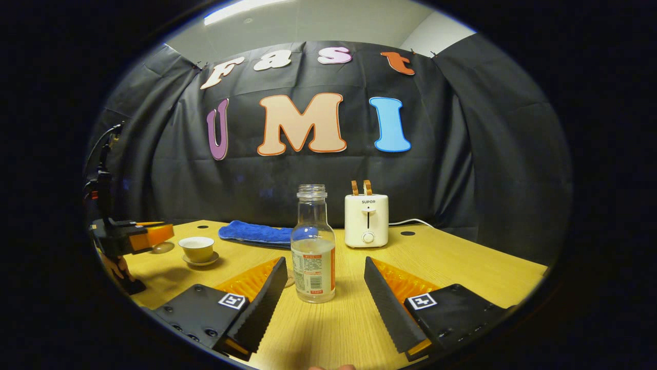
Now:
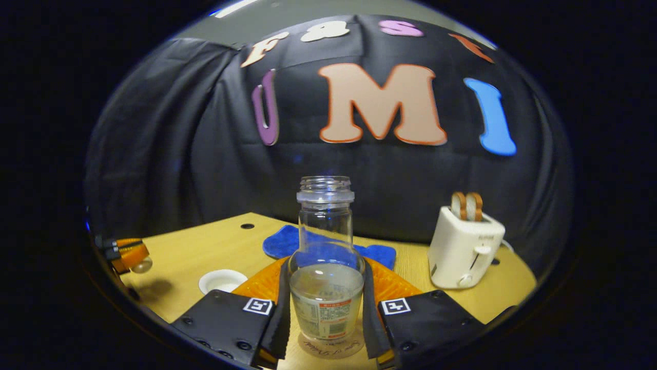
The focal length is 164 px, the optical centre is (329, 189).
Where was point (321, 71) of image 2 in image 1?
[261, 101]
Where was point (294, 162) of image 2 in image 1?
[237, 172]
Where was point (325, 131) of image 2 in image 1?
[261, 147]
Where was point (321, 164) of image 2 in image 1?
[258, 172]
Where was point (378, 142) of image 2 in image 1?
[297, 153]
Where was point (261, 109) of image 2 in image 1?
[214, 130]
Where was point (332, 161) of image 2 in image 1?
[266, 169]
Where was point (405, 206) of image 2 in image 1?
hidden
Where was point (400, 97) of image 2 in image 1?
[314, 120]
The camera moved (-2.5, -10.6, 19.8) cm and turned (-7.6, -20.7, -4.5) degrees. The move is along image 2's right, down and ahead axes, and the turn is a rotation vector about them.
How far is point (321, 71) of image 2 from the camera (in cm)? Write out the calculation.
In image 1: (261, 101)
Lens distortion: too large to triangulate
Estimated depth ~ 47.0 cm
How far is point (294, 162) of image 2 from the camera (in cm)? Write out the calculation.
In image 1: (237, 172)
Lens distortion: too large to triangulate
Estimated depth ~ 59.0 cm
